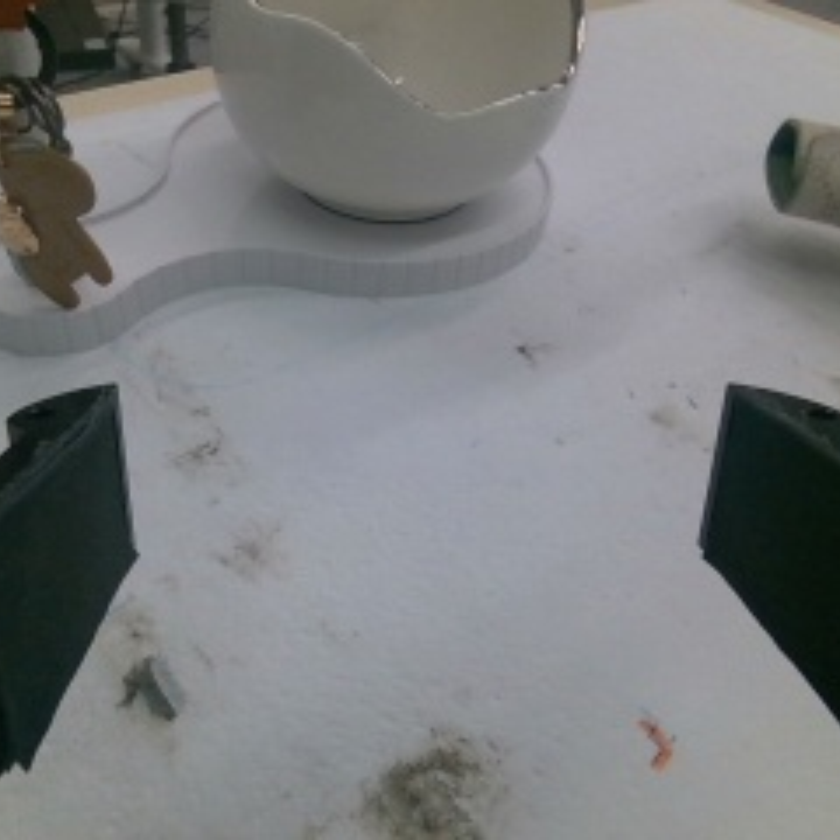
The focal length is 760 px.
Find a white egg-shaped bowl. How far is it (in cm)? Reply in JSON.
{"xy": [393, 96], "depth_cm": 23.6}
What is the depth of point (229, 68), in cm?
26.1
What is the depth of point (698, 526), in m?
0.219
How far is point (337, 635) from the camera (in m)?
0.186
